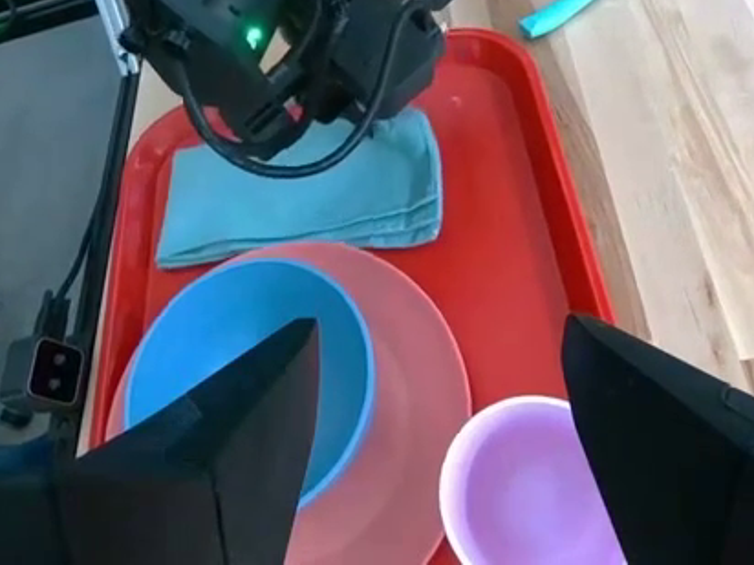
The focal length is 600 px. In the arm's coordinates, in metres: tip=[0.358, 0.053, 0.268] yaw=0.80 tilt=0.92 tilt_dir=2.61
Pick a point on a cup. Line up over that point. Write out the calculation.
Cup: at (531, 492)
Where the gripper would land: (537, 489)
Offset right in the picture ≈ -0.004 m
Offset up in the picture ≈ -0.001 m
Picture right, in the arm's axes = (cos(yaw), sin(yaw)) = (cos(0.80), sin(0.80)) = (0.697, 0.717)
Picture up, in the arm's axes = (-sin(yaw), cos(yaw)) = (-0.717, 0.697)
Move = offset right * picture right + offset up * picture up = -0.004 * (0.697, 0.717) + (-0.001) * (-0.717, 0.697) = (-0.002, -0.004) m
Goal = tip + move = (0.358, 0.053) + (-0.002, -0.004) = (0.356, 0.049) m
Length of the move = sqrt((-0.002)^2 + (-0.004)^2) = 0.004 m
Lined up before the move (within 0.02 m)? 0.004 < 0.02, so yes
